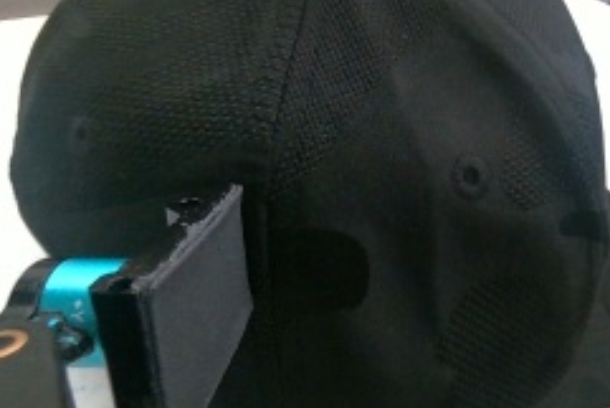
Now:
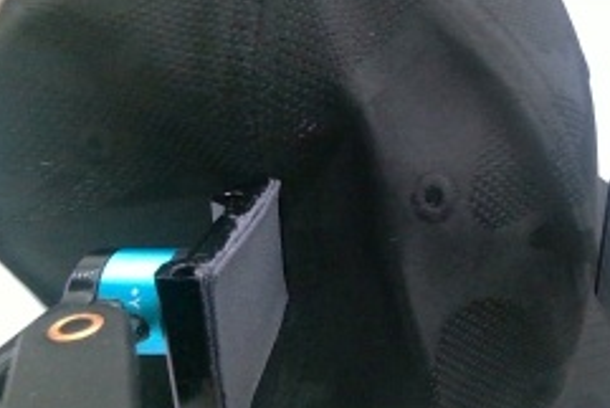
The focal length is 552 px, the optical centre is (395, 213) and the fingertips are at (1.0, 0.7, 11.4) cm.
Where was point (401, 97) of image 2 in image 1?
[433, 90]
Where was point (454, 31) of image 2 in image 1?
[478, 34]
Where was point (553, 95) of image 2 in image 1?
[566, 90]
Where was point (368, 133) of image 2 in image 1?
[406, 119]
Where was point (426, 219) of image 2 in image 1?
[464, 195]
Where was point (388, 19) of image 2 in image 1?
[418, 23]
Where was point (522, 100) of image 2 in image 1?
[541, 93]
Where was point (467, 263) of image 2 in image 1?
[498, 240]
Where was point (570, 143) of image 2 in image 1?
[584, 133]
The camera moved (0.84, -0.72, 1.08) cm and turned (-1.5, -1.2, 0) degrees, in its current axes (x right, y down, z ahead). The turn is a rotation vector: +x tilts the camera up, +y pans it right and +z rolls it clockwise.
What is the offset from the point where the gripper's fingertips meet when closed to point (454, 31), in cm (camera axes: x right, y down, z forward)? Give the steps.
Same point in image 1: (478, 34)
Lens distortion: small
Without the rotation = (478, 34) rotated by (1.5, 1.2, 0) degrees = (491, 17)
Disparity in x = 491 - 454 = 37 px
Pixels from centre = 491 - 395 = 96 px
Depth = (focal length * move right - pixels from centre * move ahead) / disparity = (552 * 0.84 - 96 * 1.08) / 37 = (463.68 - 103.68) / 37 = 360 / 37 = 9.7 cm
Right of the camera = (x - centre x) * depth / focal length = (454 - 395) * 9.7 / 552 = 1.0 cm
Down from the camera = (y - centre y) * depth / focal length = (31 - 213) * 9.7 / 552 = -3.2 cm
Offset = (right, down, depth) - fingertips = (1.0, -3.2, 9.7) - (1.0, 0.7, 11.4) = (0.0, -3.9, -1.7) cm
Would closing now pinch that exact spot? no
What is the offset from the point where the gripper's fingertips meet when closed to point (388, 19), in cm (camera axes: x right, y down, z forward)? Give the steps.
Same point in image 1: (418, 23)
Lens distortion: small
Without the rotation = (418, 23) rotated by (1.5, 1.2, 0) degrees = (430, 6)
Disparity in x = 430 - 388 = 42 px
Pixels from centre = 430 - 395 = 35 px
Depth = (focal length * move right - pixels from centre * move ahead) / disparity = (552 * 0.84 - 35 * 1.08) / 42 = (463.68 - 37.8) / 42 = 425.88 / 42 = 10.1 cm
Right of the camera = (x - centre x) * depth / focal length = (388 - 395) * 10.1 / 552 = -0.1 cm
Down from the camera = (y - centre y) * depth / focal length = (19 - 213) * 10.1 / 552 = -3.5 cm
Offset = (right, down, depth) - fingertips = (-0.1, -3.5, 10.1) - (1.0, 0.7, 11.4) = (-1.1, -4.2, -1.3) cm
Would closing now pinch that exact spot? no
